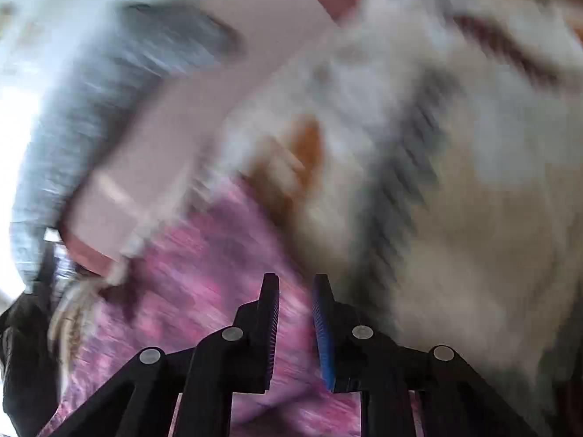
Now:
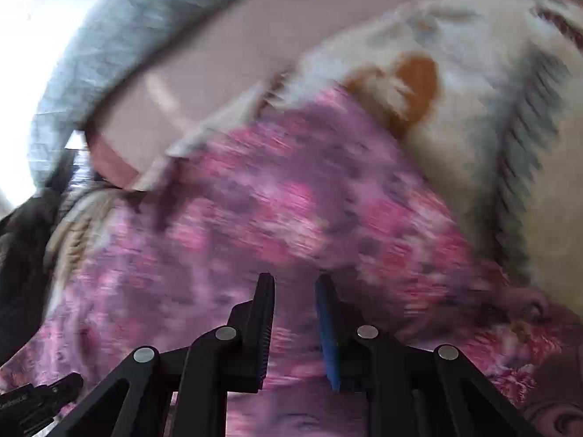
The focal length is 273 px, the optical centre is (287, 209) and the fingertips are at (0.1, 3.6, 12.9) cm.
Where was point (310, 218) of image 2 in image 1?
[220, 309]
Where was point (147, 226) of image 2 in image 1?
[120, 318]
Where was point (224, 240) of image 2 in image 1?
[171, 330]
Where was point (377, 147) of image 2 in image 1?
[261, 238]
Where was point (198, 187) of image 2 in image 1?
[148, 284]
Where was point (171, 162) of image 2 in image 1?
[126, 261]
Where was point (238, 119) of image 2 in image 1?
[174, 208]
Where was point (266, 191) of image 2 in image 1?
[192, 286]
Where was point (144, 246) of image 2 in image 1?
[122, 335]
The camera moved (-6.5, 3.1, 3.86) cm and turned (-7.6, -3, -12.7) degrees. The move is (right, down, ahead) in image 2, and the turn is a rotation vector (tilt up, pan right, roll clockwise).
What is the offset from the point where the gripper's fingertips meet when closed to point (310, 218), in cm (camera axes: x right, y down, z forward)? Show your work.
In image 1: (220, 309)
Lens distortion: too large to triangulate
Depth ≈ 15.7 cm
Right of the camera = (x - centre x) * depth / focal length = (310 - 287) * 15.7 / 273 = 1.3 cm
Down from the camera = (y - centre y) * depth / focal length = (218 - 209) * 15.7 / 273 = 0.5 cm
Offset = (right, down, depth) - fingertips = (1.3, 0.5, 15.7) - (0.1, 3.6, 12.9) = (1.2, -3.1, 2.8) cm
Between the fingers? no
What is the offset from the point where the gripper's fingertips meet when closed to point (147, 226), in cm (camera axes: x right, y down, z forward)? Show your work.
In image 1: (120, 318)
Lens distortion: too large to triangulate
Depth ≈ 23.8 cm
Right of the camera ≈ -13.5 cm
Down from the camera ≈ 1.6 cm
Offset = (right, down, depth) - fingertips = (-13.5, 1.6, 23.8) - (0.1, 3.6, 12.9) = (-13.6, -2.0, 10.9) cm
Between the fingers? no
